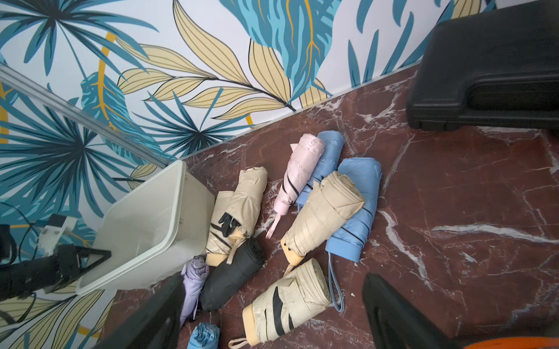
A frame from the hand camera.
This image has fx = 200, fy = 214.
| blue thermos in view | false |
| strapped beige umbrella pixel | <290, 298> |
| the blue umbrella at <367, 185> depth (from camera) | 31.9 centimeters |
